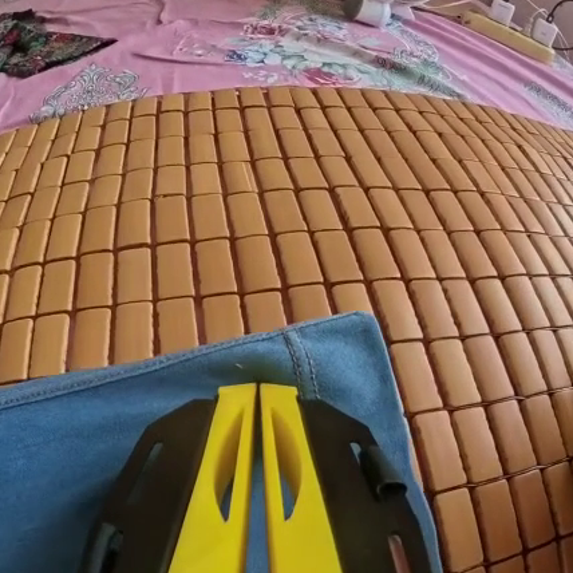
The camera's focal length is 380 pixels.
<question>Please identify which of pixel 435,383 and pixel 422,283 is nearest the camera.</question>
<answer>pixel 435,383</answer>
<question>So how far away from us is pixel 225,153 in this picture, in millimetres?</question>
<answer>283 mm</answer>
<question>Where along the depth axis is pixel 289,169, counting from the camera, in millimetres?</question>
<answer>278 mm</answer>
<question>distance from camera to pixel 7,291, in millimetres?</question>
<answer>201 mm</answer>
<question>i need the depth for pixel 339,139
[millimetres]</question>
<answer>308 mm</answer>
<question>What's the range from the camera to pixel 522,222, in millimetres?</question>
<answer>270 mm</answer>
<question>Estimate the distance that separates pixel 225,153 and pixel 7,291. [millimetres]</question>
<answer>182 mm</answer>
